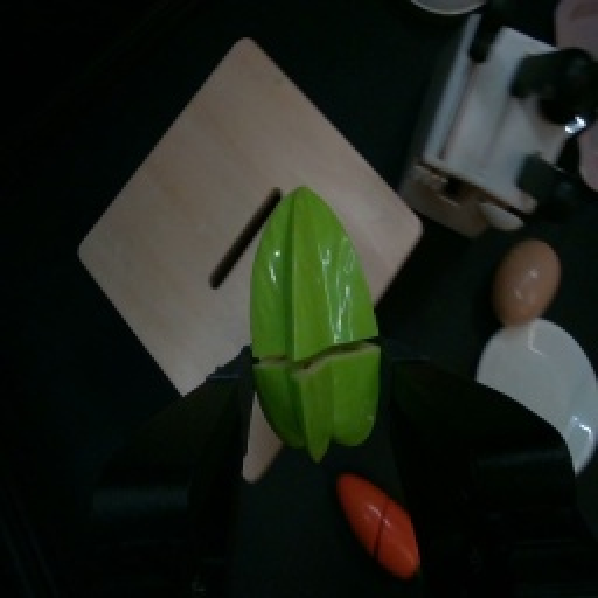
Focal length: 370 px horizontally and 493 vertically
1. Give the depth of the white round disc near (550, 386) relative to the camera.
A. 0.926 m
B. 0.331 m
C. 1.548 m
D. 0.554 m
B. 0.331 m
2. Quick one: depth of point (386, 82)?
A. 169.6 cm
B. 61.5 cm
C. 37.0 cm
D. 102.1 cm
C. 37.0 cm
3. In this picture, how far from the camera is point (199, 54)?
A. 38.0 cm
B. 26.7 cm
A. 38.0 cm
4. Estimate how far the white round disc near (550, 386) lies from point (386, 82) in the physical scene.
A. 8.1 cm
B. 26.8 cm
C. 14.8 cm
B. 26.8 cm
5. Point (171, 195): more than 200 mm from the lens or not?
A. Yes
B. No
A. Yes
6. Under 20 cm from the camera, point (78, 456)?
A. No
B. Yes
A. No
